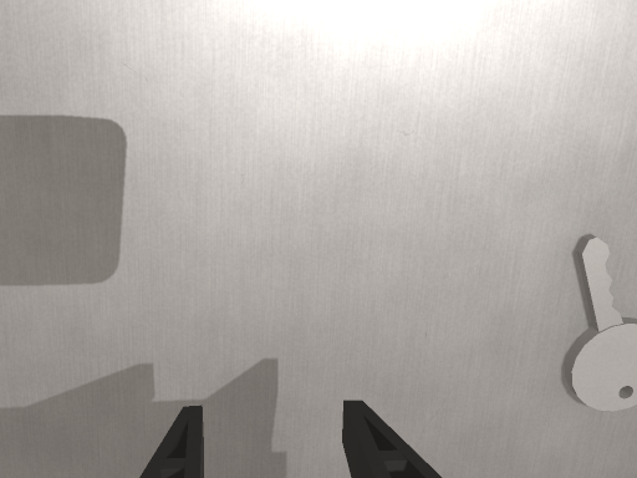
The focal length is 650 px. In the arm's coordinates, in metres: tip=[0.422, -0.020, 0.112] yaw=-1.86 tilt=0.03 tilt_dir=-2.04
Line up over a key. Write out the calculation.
Key: pixel (612, 344)
Spot straight below the gripper: (254, 327)
Error right in the image ≈ 0.094 m
Error up in the image ≈ -0.007 m
Image right, in the arm's axes = (cos(yaw), sin(yaw)) = (cos(-1.86), sin(-1.86)) = (-0.285, -0.958)
Image up, in the arm's axes = (-sin(yaw), cos(yaw)) = (0.958, -0.285)
Move = error right × image right + error up × image up = 0.094 × (-0.285, -0.958) + (-0.007) × (0.958, -0.285) = (-0.033, -0.088) m
Goal = tip + move = (0.422, -0.020) + (-0.033, -0.088) = (0.389, -0.108) m
Distance to move = √((-0.033)² + (-0.088)²) = 0.094 m
Lined up to begin with (within 0.02 m)? 0.094 ≥ 0.02, so no
